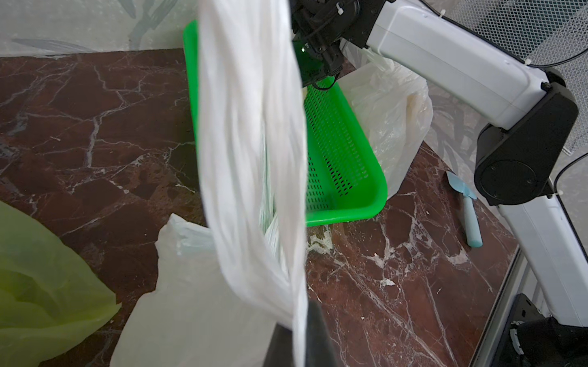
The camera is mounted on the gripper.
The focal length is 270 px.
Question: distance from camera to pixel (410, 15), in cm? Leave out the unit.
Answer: 27.5

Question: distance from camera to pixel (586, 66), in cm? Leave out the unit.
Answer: 46.5

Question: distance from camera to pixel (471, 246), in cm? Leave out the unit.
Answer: 55.9

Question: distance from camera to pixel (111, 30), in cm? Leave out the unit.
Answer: 47.0

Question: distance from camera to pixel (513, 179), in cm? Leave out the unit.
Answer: 29.7

